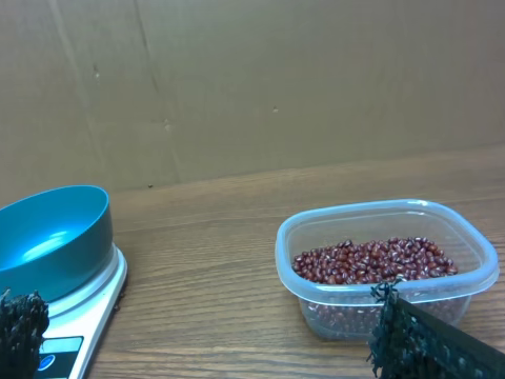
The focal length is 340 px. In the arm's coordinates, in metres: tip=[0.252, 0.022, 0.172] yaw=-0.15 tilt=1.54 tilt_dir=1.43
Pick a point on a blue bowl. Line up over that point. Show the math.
Blue bowl: pixel (22, 264)
Where the gripper would land: below the picture
Error right in the picture ≈ -0.189 m
Error up in the picture ≈ 0.164 m
Picture right, in the arm's axes = (cos(yaw), sin(yaw)) = (cos(-0.15), sin(-0.15)) = (0.989, -0.149)
Picture up, in the arm's axes = (-sin(yaw), cos(yaw)) = (0.149, 0.989)
Move = error right * picture right + error up * picture up = -0.189 * (0.989, -0.149) + 0.164 * (0.149, 0.989) = (-0.162, 0.190) m
Goal = tip + move = (0.252, 0.022) + (-0.162, 0.190) = (0.090, 0.212) m
Length of the move = sqrt((-0.162)^2 + 0.190^2) = 0.250 m
Lined up already (within 0.02 m)? 0.250 >= 0.02, so no
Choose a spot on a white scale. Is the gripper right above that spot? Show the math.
White scale: pixel (81, 311)
Where the gripper would land: below the picture
Error right in the picture ≈ -0.169 m
Error up in the picture ≈ 0.182 m
Picture right, in the arm's axes = (cos(yaw), sin(yaw)) = (cos(-0.15), sin(-0.15)) = (0.989, -0.149)
Picture up, in the arm's axes = (-sin(yaw), cos(yaw)) = (0.149, 0.989)
Move = error right * picture right + error up * picture up = -0.169 * (0.989, -0.149) + 0.182 * (0.149, 0.989) = (-0.140, 0.205) m
Goal = tip + move = (0.252, 0.022) + (-0.140, 0.205) = (0.112, 0.227) m
Length of the move = sqrt((-0.140)^2 + 0.205^2) = 0.248 m
Lined up (within 0.02 m)? 0.248 >= 0.02, so no
